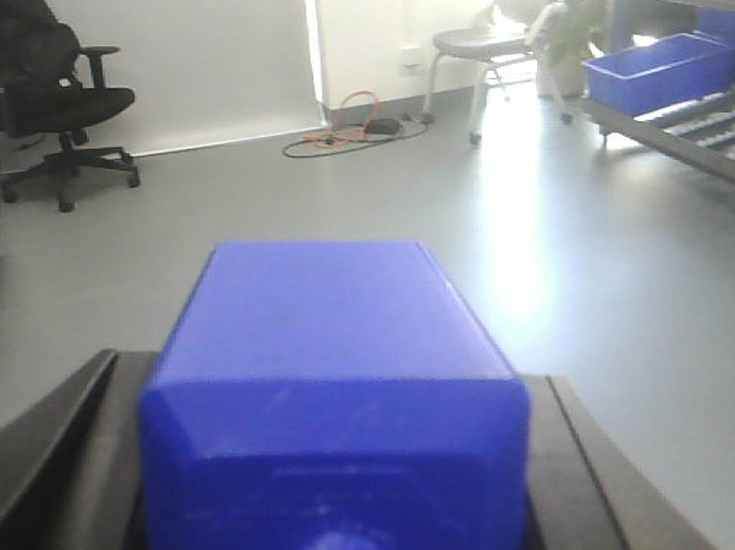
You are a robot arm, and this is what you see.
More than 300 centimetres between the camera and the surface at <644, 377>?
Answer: No.
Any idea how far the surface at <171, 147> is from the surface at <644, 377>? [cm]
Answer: 261.6
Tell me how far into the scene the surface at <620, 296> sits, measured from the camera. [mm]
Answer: 2088
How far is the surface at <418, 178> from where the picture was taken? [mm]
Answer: 2996
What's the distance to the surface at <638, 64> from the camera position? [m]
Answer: 2.945
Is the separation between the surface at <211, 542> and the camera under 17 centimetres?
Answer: Yes.
